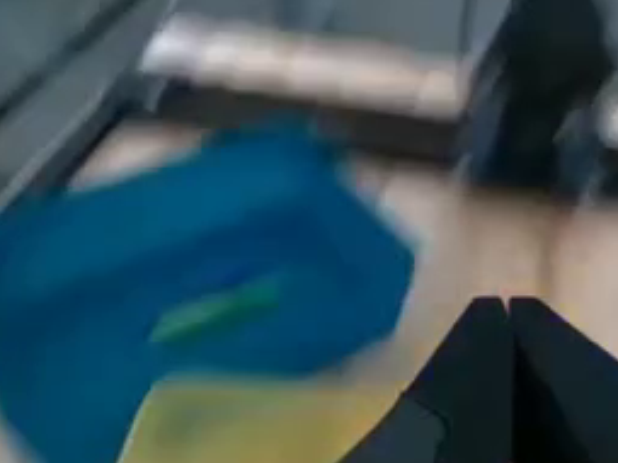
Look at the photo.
Please estimate how far point (x=372, y=115) lies from point (x=236, y=284).
1: 49.8 cm
2: 23.0 cm
3: 10.6 cm
=> 2
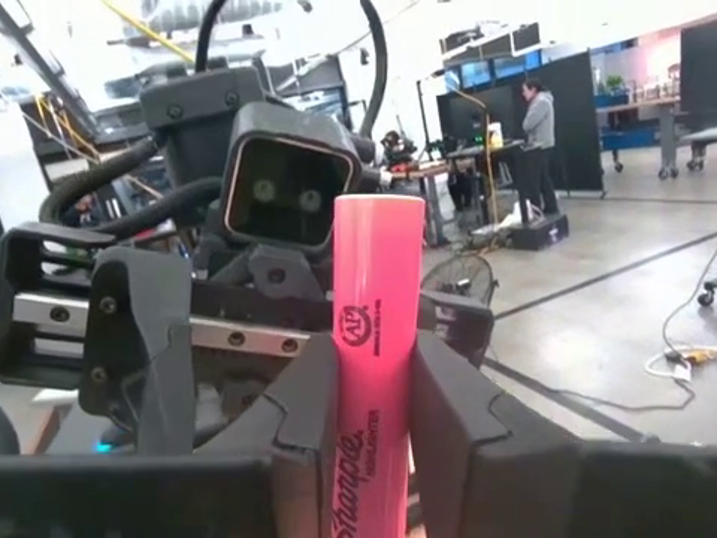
Please estimate how far point (x=590, y=132) lies from point (x=365, y=357).
1: 276.7 cm
2: 598.7 cm
=> 2
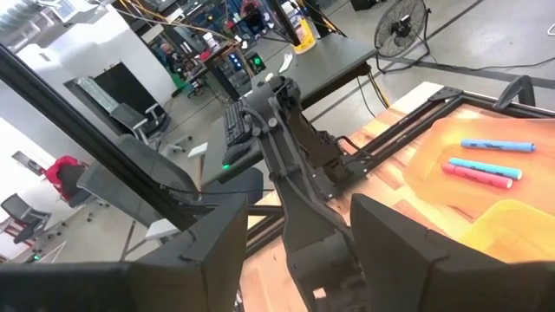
Please estimate how far point (x=288, y=90) lies from point (x=316, y=108).
1: 288.3 cm
2: 476.2 cm
=> 1
